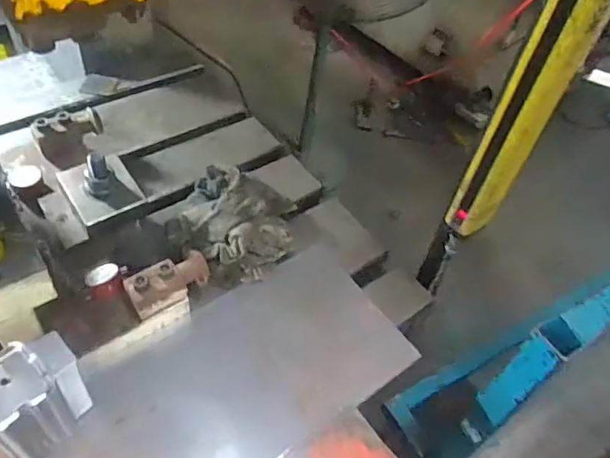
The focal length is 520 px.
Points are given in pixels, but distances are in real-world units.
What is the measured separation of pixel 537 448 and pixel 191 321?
1.921 ft

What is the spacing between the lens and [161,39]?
0.945 meters

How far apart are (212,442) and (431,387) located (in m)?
0.414

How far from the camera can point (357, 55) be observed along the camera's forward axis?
2.537 meters

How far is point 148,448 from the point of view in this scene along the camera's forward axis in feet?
1.813

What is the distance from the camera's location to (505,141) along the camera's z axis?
51.3 cm

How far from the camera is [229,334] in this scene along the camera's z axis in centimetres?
61.1

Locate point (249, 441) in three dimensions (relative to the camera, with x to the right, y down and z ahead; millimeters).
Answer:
(-58, 217, 558)

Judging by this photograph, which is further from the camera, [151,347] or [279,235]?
[279,235]

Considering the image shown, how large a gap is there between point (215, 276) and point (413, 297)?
0.274 m

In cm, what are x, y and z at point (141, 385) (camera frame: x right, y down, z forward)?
(-17.7, 16.7, 57.5)

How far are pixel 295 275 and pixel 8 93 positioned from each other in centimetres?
81.5

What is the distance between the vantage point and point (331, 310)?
62.6 cm

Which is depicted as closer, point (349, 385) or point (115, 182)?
point (349, 385)

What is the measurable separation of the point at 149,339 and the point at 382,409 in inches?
17.58

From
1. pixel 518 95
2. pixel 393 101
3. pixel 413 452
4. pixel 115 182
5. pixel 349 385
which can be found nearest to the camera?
pixel 518 95

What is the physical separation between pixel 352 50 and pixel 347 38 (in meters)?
0.101

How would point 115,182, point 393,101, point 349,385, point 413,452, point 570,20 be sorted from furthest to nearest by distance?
point 393,101
point 413,452
point 115,182
point 349,385
point 570,20

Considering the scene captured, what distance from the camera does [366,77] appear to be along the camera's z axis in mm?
2392

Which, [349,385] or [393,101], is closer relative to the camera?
[349,385]

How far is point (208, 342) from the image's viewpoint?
0.607 metres

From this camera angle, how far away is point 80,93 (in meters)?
0.872

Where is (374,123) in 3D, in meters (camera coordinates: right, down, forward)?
(0.321, -0.496, 2.425)
